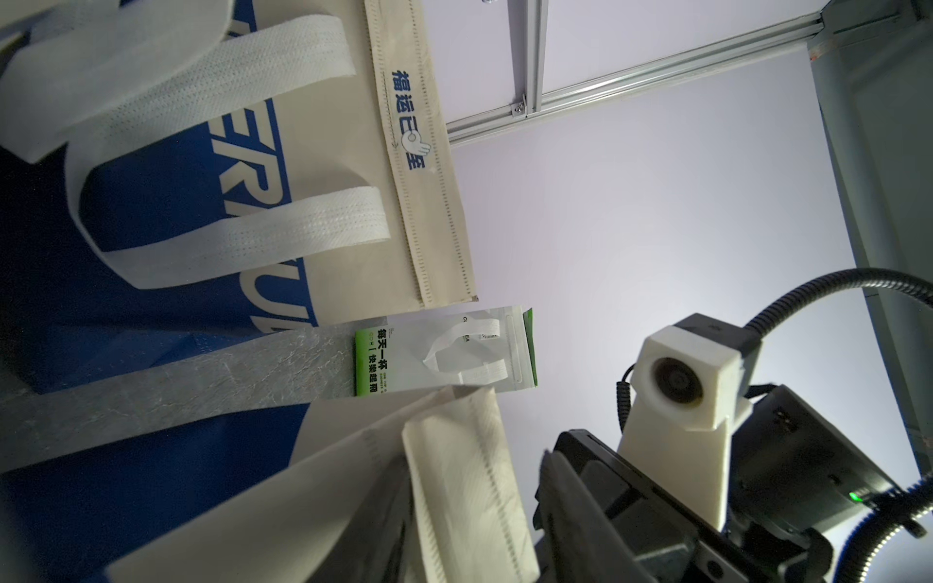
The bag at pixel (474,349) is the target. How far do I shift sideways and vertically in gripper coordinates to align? right: 0.6 centimetres and down: 20.1 centimetres
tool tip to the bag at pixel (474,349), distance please roughly 38.1 centimetres
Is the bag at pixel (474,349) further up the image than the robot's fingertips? yes
